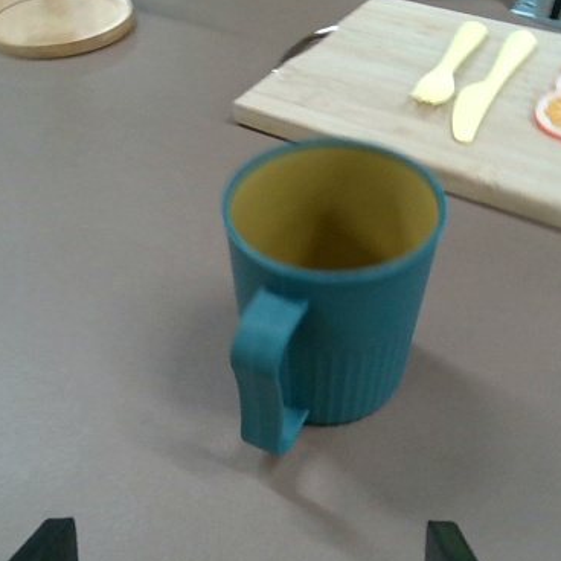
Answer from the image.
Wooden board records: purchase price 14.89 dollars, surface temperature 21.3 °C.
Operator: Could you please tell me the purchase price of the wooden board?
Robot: 14.89 dollars
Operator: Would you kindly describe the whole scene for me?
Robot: A mug with a handle stands on a plain tabletop. Behind it is a wooden board with a small fork and knife resting on it, and part of a round wooden item is visible in the top left corner. The dark tips of a gripper show at the bottom edge.
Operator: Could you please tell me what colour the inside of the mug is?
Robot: The inside of the mug is mustard yellow.
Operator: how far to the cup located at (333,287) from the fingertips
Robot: approx 0.088 m
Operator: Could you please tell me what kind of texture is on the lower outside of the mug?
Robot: Vertical ridges
